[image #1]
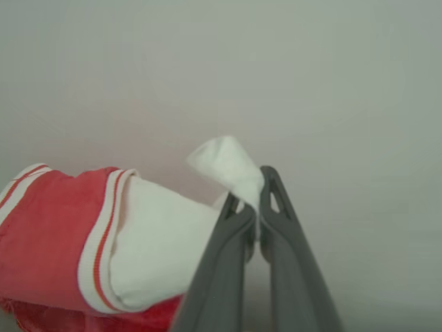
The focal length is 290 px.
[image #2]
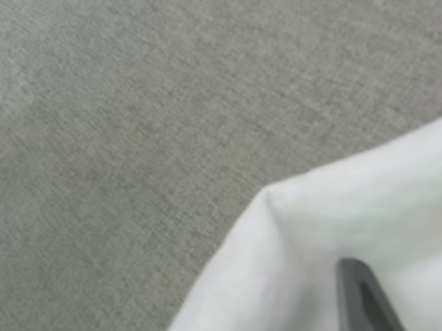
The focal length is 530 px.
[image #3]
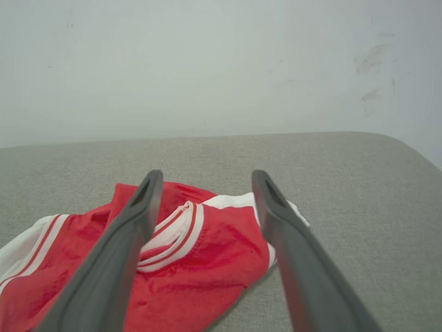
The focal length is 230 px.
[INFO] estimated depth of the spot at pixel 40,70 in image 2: 23.8 cm.
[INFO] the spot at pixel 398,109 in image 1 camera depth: 24.1 cm.
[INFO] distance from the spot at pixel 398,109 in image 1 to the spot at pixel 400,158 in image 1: 5.2 cm.
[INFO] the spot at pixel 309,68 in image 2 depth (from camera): 16.2 cm.
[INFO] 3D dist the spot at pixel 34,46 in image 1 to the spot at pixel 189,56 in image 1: 15.5 cm.
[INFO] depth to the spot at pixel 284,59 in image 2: 16.9 cm.
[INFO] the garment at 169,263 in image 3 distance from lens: 20.5 cm.
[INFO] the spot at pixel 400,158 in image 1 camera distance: 26.5 cm.
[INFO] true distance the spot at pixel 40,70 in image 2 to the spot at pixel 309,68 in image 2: 12.8 cm.
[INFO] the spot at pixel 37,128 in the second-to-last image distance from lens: 22.1 cm.
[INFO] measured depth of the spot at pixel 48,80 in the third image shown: 59.2 cm.
